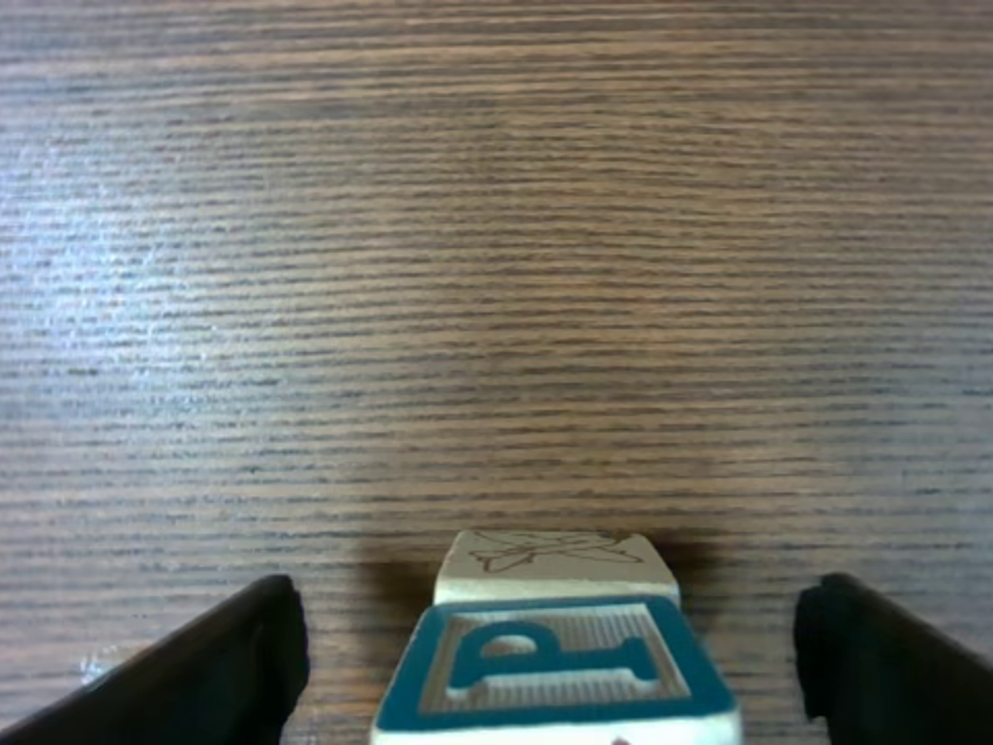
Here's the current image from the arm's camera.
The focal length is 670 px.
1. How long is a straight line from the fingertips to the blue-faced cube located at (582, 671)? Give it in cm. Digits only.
3.5
